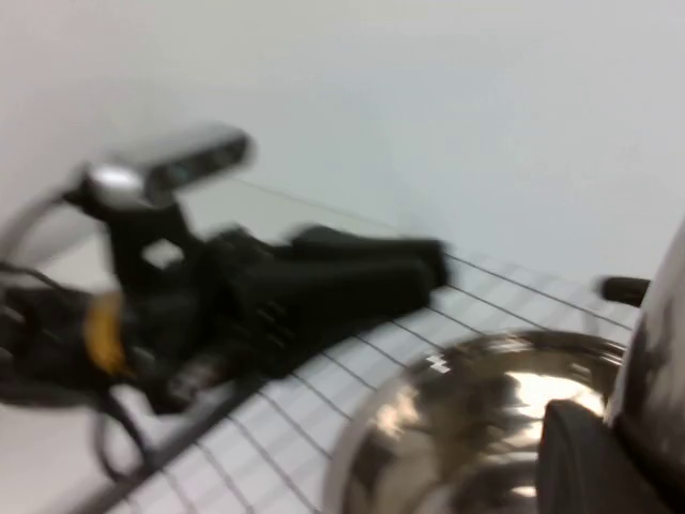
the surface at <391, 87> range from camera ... 0.680 m
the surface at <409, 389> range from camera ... 0.452 m
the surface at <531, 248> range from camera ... 0.667 m
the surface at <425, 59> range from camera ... 0.619 m
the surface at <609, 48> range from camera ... 0.474 m
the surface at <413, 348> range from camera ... 0.637 m
